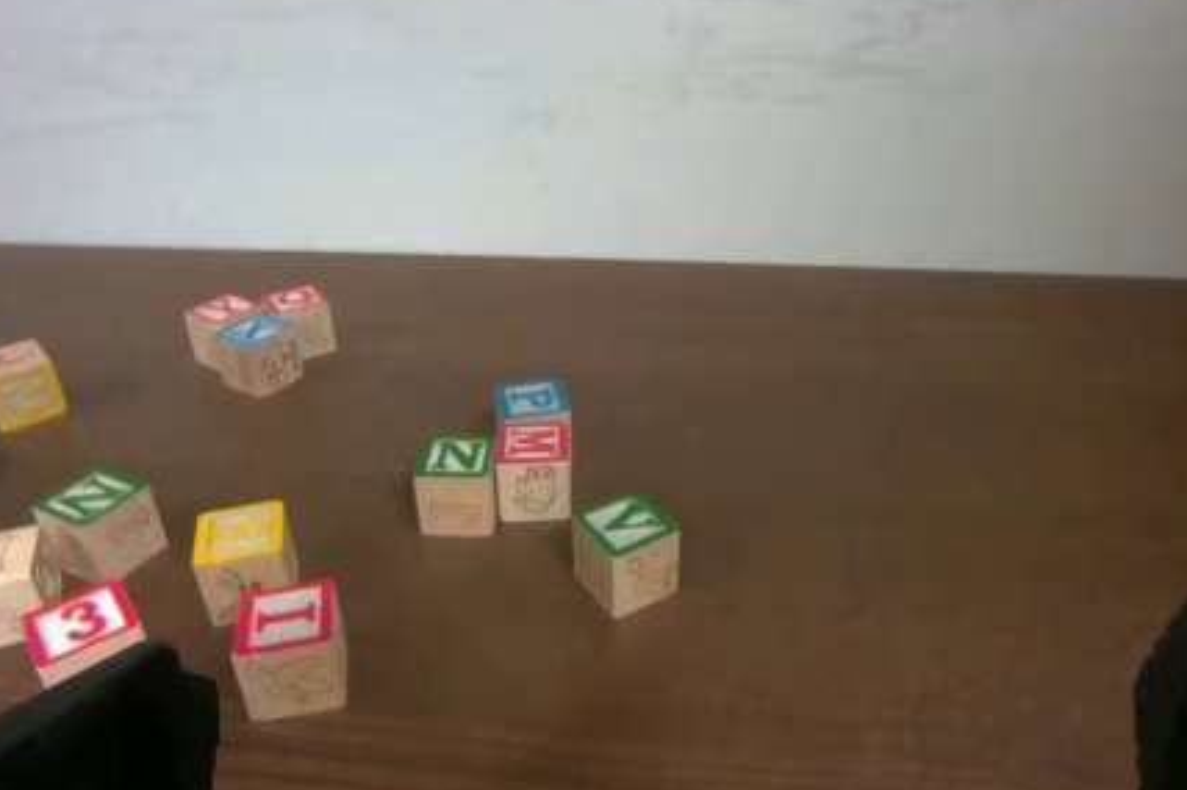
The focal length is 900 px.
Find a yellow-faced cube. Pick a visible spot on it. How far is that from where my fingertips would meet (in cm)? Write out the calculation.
Where the fingertips would meet: at (628, 699), depth ≈ 9.5 cm
Yellow-faced cube: at (12, 370), depth ≈ 42.8 cm
Forward = object depth − fingertip depth = 42.8 − 9.5 = 33.3 cm
Right of the fingertips ≈ -29.6 cm
Down from the fingertips ≈ -3.4 cm
Distance = √(forward² + right² + down²) = √(33.3² + (-29.6)² + (-3.4)²) = 44.7 cm
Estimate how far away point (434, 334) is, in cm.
52.7
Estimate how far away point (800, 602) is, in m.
0.342
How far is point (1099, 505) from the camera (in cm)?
39.6
